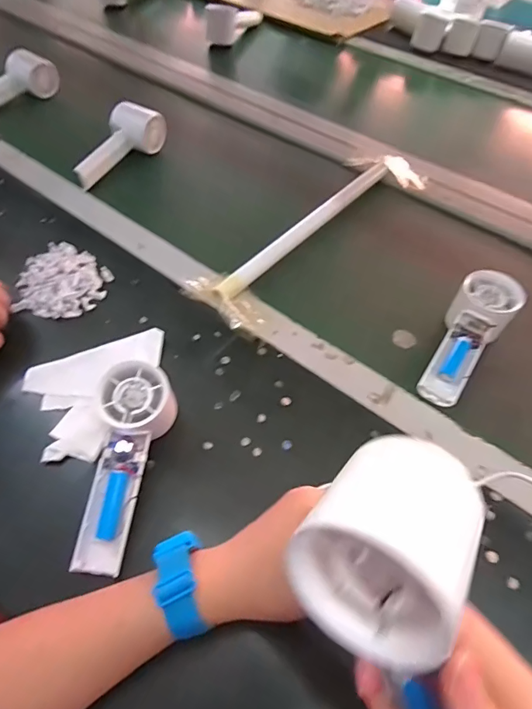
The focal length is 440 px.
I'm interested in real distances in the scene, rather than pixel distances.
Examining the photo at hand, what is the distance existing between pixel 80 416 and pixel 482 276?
0.415 meters

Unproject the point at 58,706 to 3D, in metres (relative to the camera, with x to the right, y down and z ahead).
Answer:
(-0.123, 0.210, 0.259)

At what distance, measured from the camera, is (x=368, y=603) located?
0.153m

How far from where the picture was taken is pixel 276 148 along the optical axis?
694 millimetres

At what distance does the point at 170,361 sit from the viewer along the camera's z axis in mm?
426

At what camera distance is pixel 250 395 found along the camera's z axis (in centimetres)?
41.0

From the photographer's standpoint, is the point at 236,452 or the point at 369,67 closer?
the point at 236,452

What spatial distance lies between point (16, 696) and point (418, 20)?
45.92 inches

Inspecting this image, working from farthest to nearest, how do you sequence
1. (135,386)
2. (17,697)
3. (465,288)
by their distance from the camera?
(465,288) > (135,386) > (17,697)

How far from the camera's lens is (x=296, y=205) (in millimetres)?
688

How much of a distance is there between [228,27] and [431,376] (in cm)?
87.5

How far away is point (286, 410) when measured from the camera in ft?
1.322

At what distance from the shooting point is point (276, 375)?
422 millimetres

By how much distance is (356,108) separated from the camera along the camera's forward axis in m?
1.263

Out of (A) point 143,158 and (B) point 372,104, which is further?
(B) point 372,104

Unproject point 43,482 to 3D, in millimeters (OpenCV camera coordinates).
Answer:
(-236, 136, 462)

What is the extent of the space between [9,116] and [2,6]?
0.681 meters

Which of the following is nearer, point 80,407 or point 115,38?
point 80,407

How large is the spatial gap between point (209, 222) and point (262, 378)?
0.336m

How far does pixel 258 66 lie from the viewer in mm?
1597

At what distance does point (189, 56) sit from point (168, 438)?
129.6cm

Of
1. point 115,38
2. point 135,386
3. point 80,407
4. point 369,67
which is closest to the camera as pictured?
point 135,386

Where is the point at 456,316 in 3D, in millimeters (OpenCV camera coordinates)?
(197, -39, 450)
